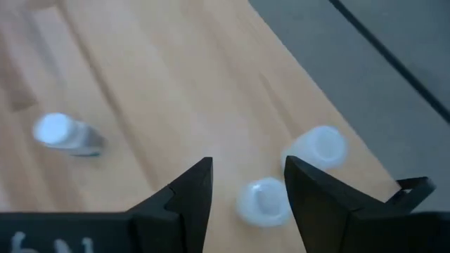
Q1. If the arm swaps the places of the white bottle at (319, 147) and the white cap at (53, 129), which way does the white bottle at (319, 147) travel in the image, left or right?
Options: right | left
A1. left

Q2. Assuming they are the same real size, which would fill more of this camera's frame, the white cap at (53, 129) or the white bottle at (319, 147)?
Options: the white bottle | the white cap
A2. the white bottle

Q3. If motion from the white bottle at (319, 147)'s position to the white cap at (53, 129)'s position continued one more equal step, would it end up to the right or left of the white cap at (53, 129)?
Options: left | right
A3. left

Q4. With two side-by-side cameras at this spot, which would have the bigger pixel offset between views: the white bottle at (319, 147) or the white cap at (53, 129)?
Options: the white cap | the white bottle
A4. the white bottle

